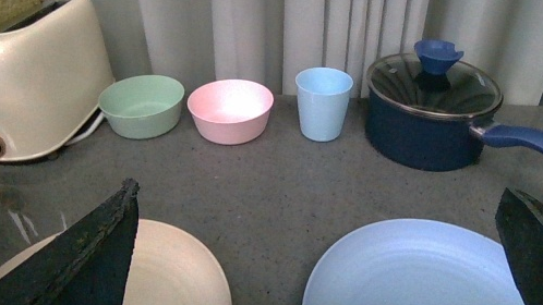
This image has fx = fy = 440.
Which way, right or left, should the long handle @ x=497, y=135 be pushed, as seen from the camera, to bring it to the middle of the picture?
left
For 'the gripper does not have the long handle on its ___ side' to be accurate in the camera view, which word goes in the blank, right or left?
left
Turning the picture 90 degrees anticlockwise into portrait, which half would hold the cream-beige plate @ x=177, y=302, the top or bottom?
bottom
